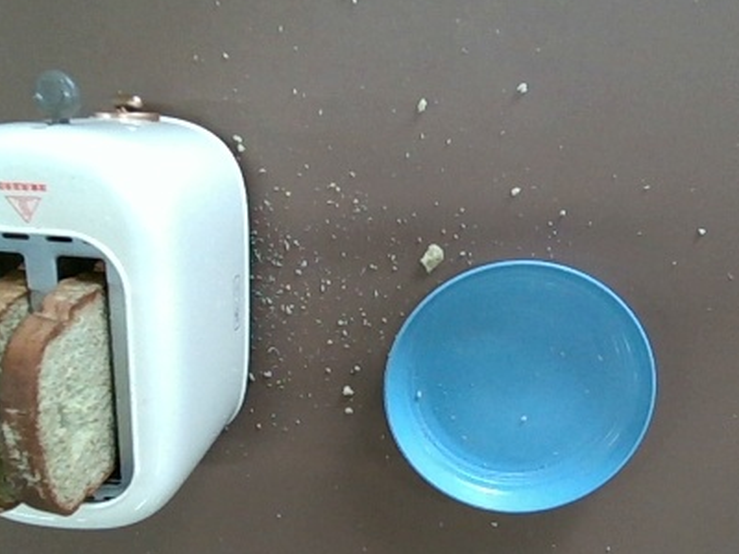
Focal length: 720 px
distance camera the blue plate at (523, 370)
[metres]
0.533 m.
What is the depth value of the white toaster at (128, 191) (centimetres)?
34.5 cm.
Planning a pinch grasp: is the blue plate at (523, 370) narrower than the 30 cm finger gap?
Yes.
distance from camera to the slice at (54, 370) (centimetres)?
32.4 cm.
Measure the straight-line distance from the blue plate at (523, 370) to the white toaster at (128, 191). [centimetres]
30.2 cm.
